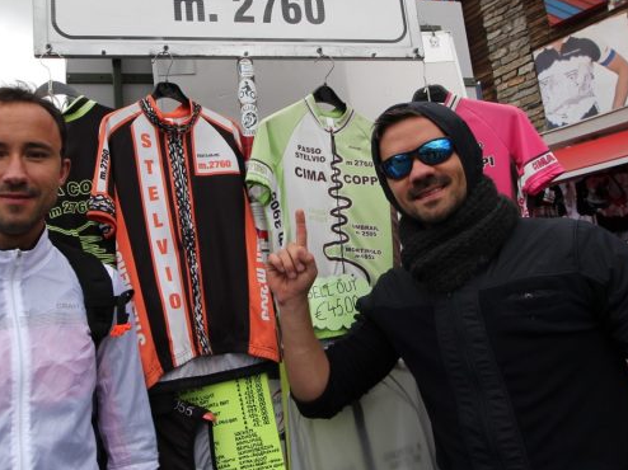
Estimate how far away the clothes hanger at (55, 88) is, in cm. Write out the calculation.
Endpoints: (36, 60), (65, 109)
Real size ≈ 20.7 cm
Apparent size = √((65 - 36)² + (109 - 60)²) = 57 px
Focal length ≈ 600 px
Depth = focal length · real size / apparent size = 600 · 20.7 / 57 = 217.9 cm
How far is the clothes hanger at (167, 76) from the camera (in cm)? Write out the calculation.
Endpoints: (169, 54), (169, 102)
Real size ≈ 17.4 cm
Apparent size = 102 - 54 = 48 px
Depth = focal length · real size / apparent size = 600 · 17.4 / 48 = 217.5 cm
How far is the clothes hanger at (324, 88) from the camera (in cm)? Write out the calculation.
Endpoints: (321, 53), (339, 112)
Real size ≈ 24.6 cm
Apparent size = √((339 - 321)² + (112 - 53)²) = 62 px
Depth = focal length · real size / apparent size = 600 · 24.6 / 62 = 238.1 cm
